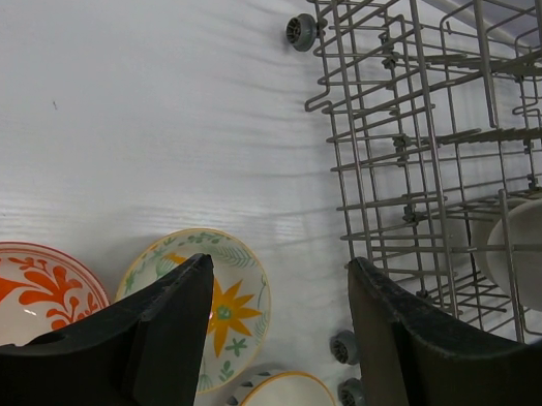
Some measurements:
The spot at (140, 222) closer than the spot at (426, 242)? Answer in JSON. Answer: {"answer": true}
Would you say the spot at (383, 294) is behind the spot at (68, 232), depth-wise, from the camera's view? Answer in JSON. Answer: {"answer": false}
distance the spot at (383, 294) and the spot at (129, 135)
Report lengths in cm. Answer in JSON. Answer: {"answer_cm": 28.8}
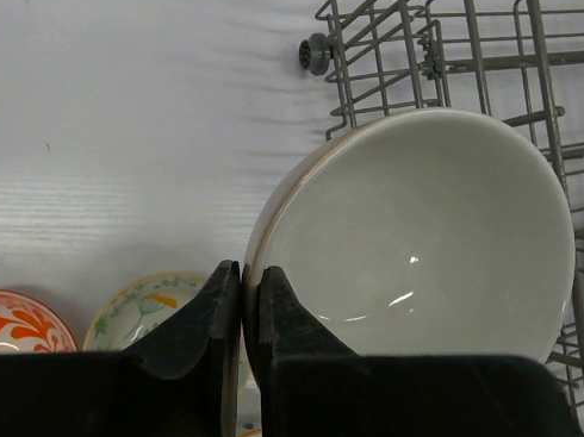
The spot at (283, 92) closer than the spot at (334, 294)? Answer in JSON. Answer: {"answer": false}
Would you say the spot at (355, 186) is behind the spot at (123, 282), depth-wise, from the camera's view? Answer in JSON. Answer: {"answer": false}
distance the spot at (123, 282) and the spot at (255, 14)
Report lengths in cm. Answer in JSON. Answer: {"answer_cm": 25.7}
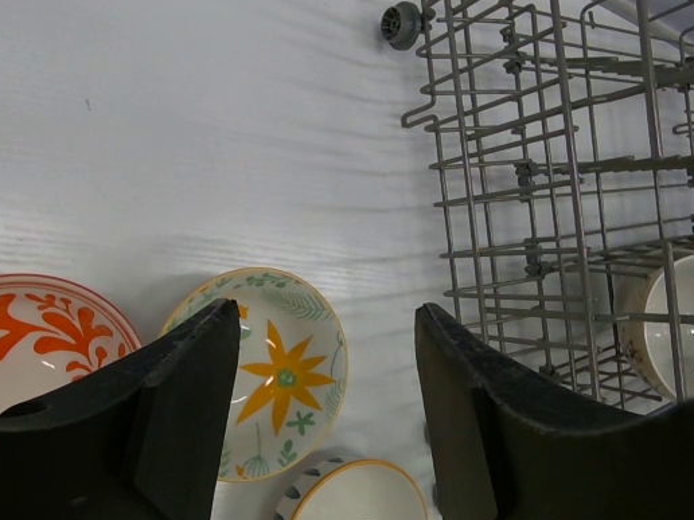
The spot at (275, 199) closer than the spot at (479, 113)? Answer in JSON. Answer: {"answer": true}
Would you say the spot at (478, 461) is behind the spot at (362, 497), depth-wise, from the camera's view? Answer in JSON. Answer: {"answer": false}
distance the spot at (166, 4) and the spot at (275, 199)
Report lengths in cm. Answer in JSON. Answer: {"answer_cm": 14.2}
